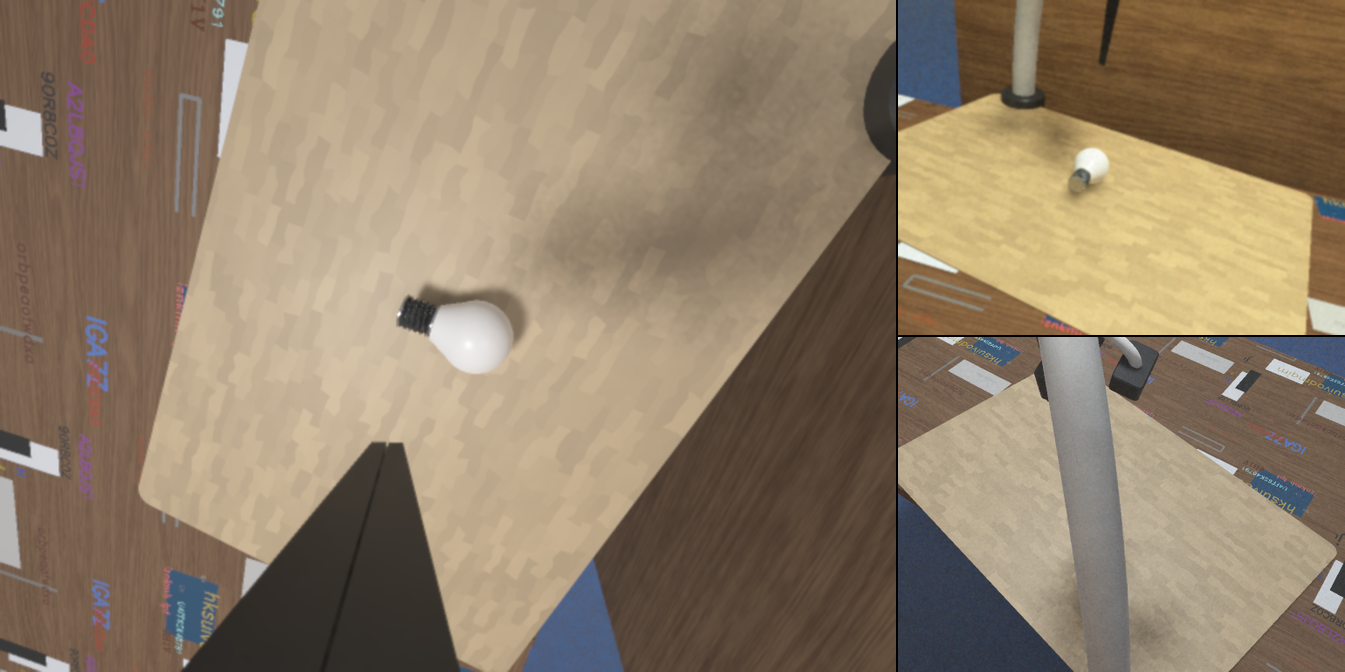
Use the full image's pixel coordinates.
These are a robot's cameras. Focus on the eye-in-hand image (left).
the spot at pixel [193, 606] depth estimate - 44.1cm
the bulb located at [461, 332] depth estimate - 26.1cm
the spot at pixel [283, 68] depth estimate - 28.1cm
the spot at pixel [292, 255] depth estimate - 31.6cm
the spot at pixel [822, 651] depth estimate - 46.4cm
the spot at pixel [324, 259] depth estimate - 31.3cm
